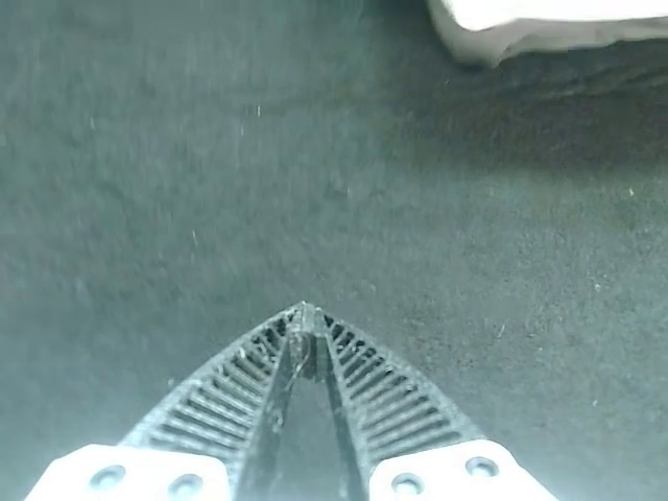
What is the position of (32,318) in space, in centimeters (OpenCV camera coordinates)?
(-10.4, 2.7, 16.8)

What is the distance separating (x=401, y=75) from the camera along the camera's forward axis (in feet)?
0.617

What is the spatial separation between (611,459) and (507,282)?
6.2 cm

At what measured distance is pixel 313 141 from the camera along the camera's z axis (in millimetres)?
183

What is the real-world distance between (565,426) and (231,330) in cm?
11.2

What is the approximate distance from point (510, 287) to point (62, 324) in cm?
15.7

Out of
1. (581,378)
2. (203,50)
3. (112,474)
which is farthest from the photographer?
(203,50)

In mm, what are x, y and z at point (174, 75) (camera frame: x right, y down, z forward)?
(-63, -68, 194)

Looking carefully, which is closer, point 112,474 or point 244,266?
point 112,474

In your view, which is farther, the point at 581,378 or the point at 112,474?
the point at 581,378

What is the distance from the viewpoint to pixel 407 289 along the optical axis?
16.5cm

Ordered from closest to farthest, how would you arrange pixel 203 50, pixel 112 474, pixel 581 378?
pixel 112 474 < pixel 581 378 < pixel 203 50

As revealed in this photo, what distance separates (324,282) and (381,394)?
75 mm

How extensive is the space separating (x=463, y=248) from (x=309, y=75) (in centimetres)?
9.2

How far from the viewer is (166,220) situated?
177 mm

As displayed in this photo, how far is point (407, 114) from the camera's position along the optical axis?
184 millimetres

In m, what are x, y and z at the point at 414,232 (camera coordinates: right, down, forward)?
(0.031, -0.004, 0.171)

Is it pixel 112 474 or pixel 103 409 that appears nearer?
pixel 112 474

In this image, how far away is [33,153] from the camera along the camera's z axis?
0.615ft

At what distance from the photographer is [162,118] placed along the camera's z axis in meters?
0.189

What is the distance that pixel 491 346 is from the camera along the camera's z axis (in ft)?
0.520

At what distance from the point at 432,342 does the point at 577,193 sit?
75 mm

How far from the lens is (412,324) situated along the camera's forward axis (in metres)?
0.162
